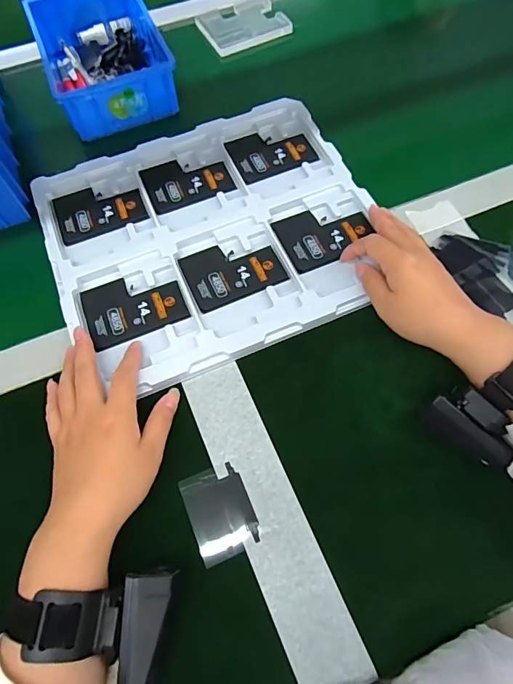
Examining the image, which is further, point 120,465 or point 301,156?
point 301,156

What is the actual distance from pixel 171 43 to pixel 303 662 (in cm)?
75.2

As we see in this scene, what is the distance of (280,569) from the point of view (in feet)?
1.02

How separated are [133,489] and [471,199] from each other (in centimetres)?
43.0

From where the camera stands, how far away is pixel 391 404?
35.4cm

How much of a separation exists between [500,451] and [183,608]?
0.850ft

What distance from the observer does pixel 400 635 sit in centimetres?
29.8

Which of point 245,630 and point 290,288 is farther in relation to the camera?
point 290,288

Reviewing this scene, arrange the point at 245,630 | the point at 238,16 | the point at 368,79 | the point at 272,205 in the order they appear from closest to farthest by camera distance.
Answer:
the point at 245,630, the point at 272,205, the point at 238,16, the point at 368,79

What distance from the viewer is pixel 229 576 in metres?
0.31

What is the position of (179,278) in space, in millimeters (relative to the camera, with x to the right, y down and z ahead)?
(-75, -62, 410)

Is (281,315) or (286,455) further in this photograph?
(281,315)

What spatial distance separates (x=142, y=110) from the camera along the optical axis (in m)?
0.49

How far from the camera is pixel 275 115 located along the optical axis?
0.50 metres

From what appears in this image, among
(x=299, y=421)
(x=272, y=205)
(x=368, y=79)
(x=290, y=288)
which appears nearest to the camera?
(x=299, y=421)

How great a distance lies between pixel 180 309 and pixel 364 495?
228 mm

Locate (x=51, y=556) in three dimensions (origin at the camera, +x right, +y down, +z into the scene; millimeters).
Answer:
(-132, 139, 272)

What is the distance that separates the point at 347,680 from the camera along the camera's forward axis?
28.4 cm

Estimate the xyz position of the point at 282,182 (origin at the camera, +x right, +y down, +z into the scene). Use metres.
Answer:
(0.028, -0.174, 0.460)

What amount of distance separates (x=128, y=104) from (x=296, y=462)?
0.44 metres

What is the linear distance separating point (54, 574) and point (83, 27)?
647mm

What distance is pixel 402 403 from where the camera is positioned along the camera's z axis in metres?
0.35

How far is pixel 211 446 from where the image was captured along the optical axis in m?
0.35
